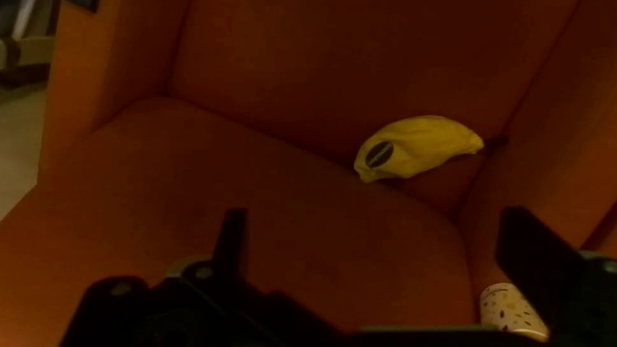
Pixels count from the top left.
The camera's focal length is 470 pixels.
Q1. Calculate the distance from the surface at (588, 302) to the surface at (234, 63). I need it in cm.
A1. 72.8 centimeters

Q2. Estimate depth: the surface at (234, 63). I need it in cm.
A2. 77.1 centimeters

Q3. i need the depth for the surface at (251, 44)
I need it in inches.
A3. 29.8 inches

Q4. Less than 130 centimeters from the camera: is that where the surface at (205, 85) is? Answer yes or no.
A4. Yes

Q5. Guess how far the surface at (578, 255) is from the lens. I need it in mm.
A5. 132 millimeters

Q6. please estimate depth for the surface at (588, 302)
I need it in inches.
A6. 3.9 inches

